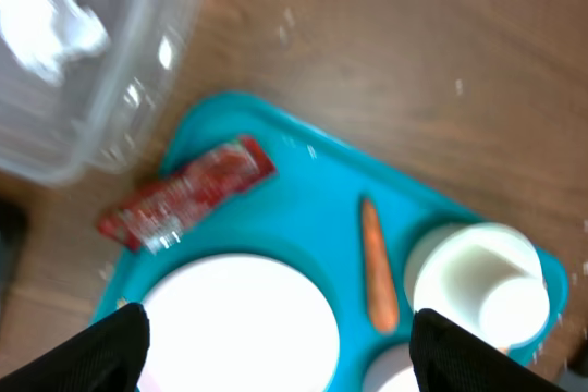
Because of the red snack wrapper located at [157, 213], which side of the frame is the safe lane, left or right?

right

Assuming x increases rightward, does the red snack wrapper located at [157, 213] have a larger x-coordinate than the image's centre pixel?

no

